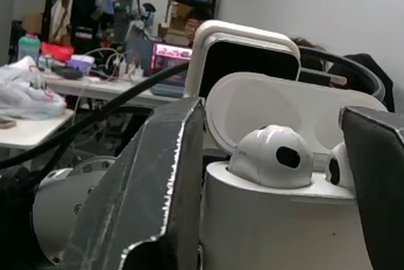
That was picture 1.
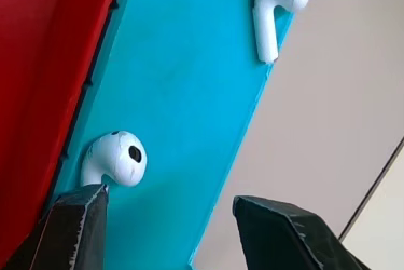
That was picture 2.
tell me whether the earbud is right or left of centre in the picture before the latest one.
right
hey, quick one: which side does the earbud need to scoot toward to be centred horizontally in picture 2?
right
